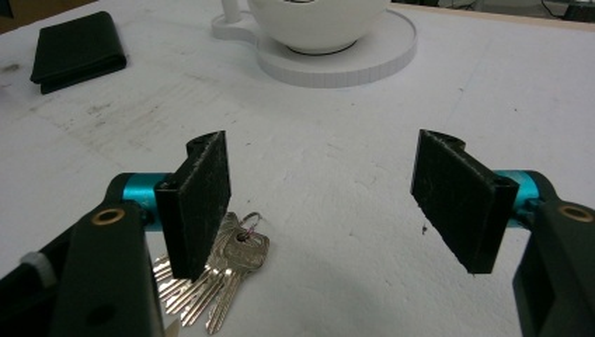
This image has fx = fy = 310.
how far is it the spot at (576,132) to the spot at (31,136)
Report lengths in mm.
About 426 millimetres apart.
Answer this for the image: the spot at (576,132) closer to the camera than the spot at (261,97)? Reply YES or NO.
YES
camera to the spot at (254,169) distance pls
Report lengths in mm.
Roughly 208 millimetres from the viewpoint.
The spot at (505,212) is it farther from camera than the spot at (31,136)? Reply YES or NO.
NO
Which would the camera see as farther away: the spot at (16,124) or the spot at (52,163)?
Probably the spot at (16,124).
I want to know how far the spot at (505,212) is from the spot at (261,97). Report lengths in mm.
roughly 226 millimetres
